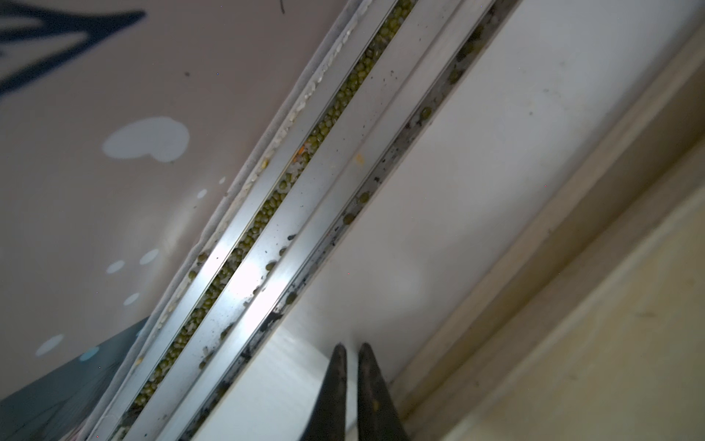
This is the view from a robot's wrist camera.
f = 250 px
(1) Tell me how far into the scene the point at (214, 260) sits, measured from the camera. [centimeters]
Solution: Somewhere near 15.0cm.
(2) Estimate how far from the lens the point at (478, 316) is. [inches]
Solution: Roughly 3.4in.
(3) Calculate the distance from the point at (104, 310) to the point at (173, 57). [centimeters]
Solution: Around 11.3cm.
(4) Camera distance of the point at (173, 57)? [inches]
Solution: Estimated at 2.7in.
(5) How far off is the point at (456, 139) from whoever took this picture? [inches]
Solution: Close to 3.3in.
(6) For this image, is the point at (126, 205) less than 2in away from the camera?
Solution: No.
